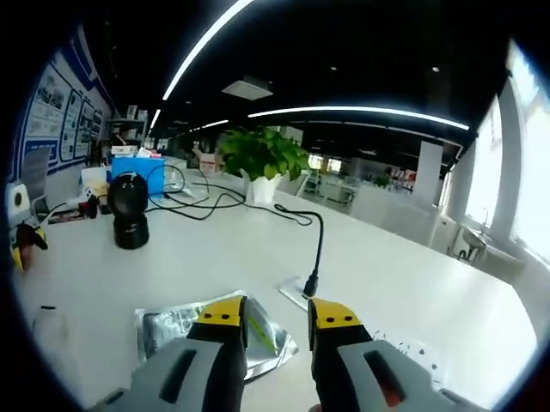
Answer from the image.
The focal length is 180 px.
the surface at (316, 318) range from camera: 7.9 cm.
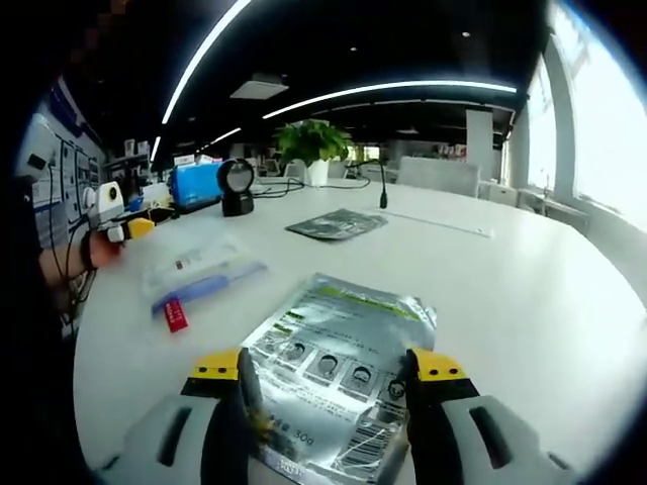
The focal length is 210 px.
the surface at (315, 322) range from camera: 14.7 cm.
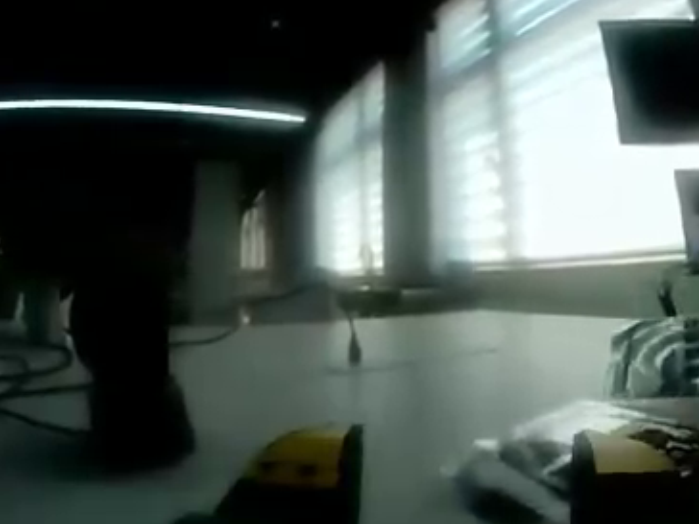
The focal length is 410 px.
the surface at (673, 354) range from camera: 26.2 cm.
